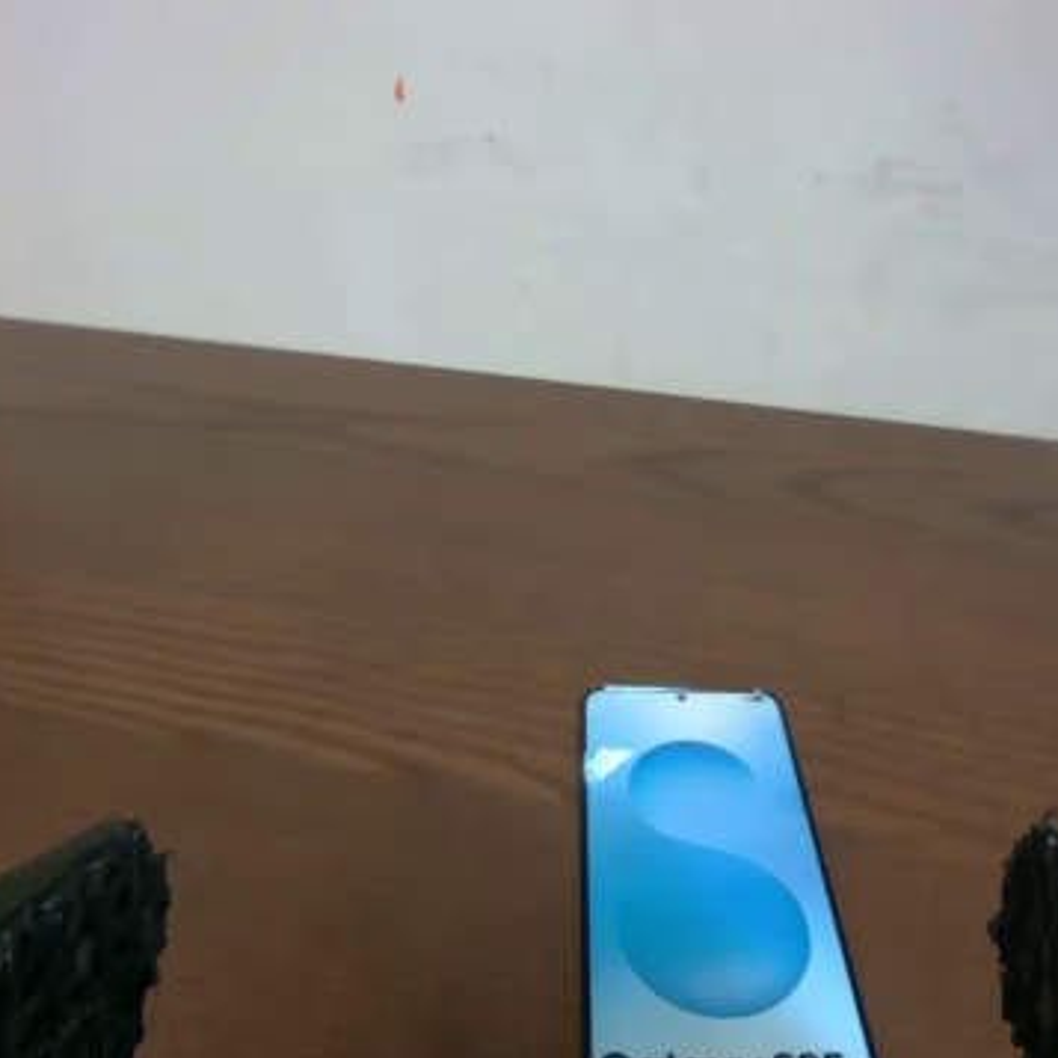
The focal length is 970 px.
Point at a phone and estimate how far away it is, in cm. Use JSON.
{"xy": [718, 973], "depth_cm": 26.6}
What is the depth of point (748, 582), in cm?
44.5
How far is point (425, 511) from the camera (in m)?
0.479
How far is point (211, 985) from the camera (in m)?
0.261
